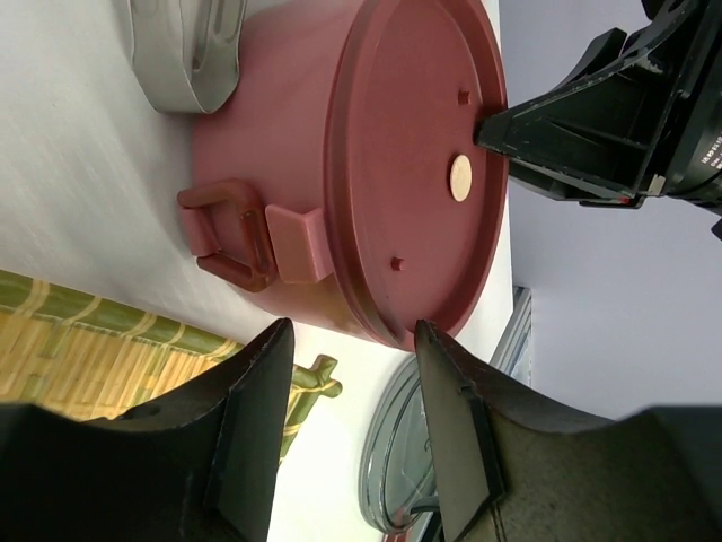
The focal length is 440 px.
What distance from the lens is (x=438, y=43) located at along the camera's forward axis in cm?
16.7

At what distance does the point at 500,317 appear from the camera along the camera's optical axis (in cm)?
54.4

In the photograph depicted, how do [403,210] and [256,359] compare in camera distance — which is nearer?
[256,359]

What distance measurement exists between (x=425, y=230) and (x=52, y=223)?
0.13 metres

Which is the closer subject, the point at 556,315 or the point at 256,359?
the point at 256,359

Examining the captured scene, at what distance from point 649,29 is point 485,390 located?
0.717 feet

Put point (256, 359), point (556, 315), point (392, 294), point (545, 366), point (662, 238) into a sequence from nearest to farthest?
1. point (256, 359)
2. point (392, 294)
3. point (662, 238)
4. point (556, 315)
5. point (545, 366)

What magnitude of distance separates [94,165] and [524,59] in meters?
0.46

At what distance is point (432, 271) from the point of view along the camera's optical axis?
0.19 m

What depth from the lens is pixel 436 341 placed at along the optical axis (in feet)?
0.40

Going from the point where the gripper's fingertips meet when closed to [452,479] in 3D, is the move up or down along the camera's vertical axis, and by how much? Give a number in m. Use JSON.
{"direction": "down", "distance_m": 0.026}

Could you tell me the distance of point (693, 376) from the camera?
0.61m

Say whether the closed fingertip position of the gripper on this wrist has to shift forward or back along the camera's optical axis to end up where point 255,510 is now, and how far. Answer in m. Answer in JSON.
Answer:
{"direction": "back", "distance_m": 0.054}

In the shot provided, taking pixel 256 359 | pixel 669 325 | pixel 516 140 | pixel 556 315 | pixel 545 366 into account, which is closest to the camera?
pixel 256 359

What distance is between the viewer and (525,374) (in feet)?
2.32

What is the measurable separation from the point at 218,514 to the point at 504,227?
1.573ft

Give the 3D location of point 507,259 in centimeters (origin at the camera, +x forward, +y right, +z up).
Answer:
(53.0, 17.4, 1.9)

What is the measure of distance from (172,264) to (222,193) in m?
0.04

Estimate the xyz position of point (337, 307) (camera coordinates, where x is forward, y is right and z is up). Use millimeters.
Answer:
(138, -8, -10)

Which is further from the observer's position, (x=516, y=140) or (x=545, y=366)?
(x=545, y=366)

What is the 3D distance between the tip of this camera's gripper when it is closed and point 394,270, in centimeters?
2.9

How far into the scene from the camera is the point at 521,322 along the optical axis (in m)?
0.64

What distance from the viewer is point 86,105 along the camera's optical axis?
0.412 feet

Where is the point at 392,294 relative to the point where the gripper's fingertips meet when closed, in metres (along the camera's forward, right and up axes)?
(0.015, 0.013, 0.012)

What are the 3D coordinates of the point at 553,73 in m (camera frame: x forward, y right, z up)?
(0.457, 0.200, 0.211)

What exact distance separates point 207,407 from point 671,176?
232 millimetres

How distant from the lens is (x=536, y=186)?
10.26 inches
